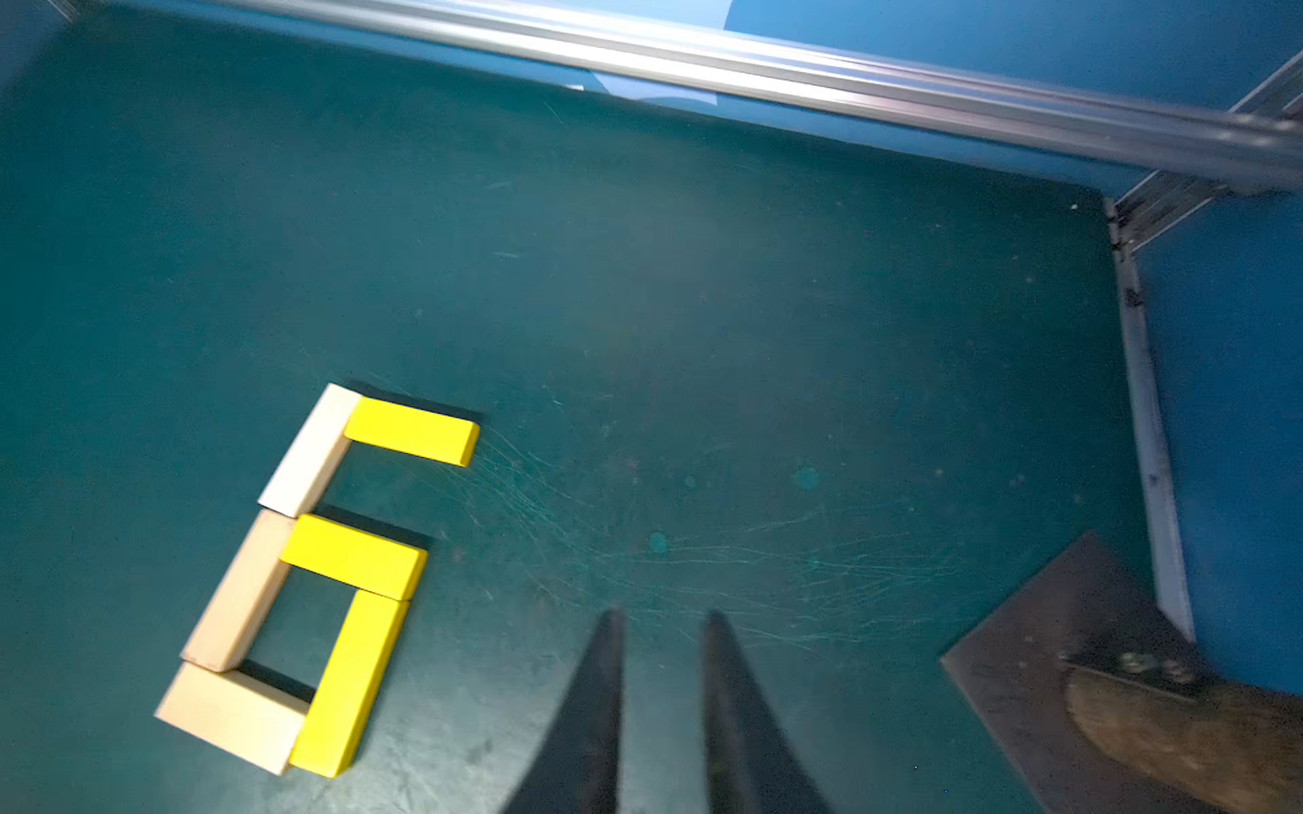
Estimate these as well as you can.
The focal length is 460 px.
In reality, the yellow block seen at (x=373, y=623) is 4 cm wide.
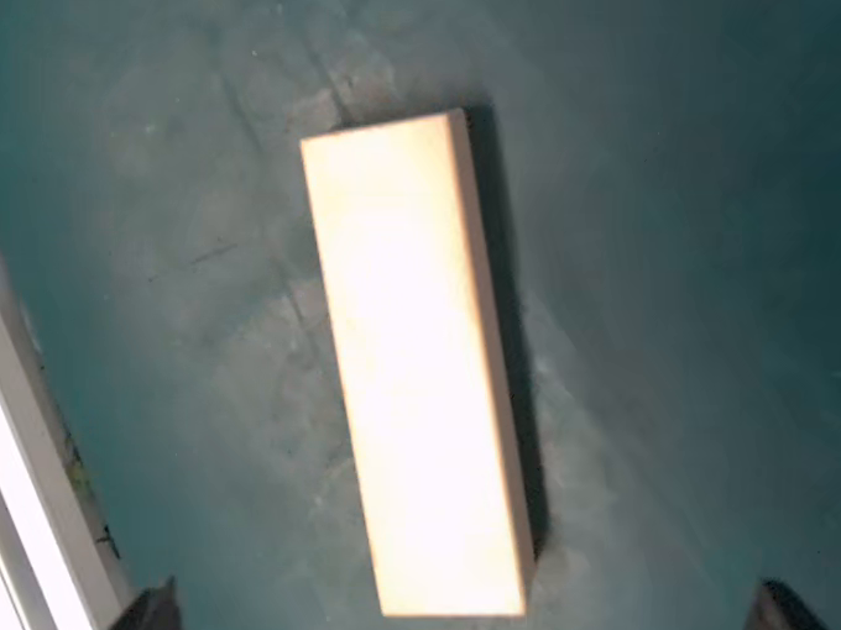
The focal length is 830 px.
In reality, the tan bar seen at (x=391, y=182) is 3 cm wide.
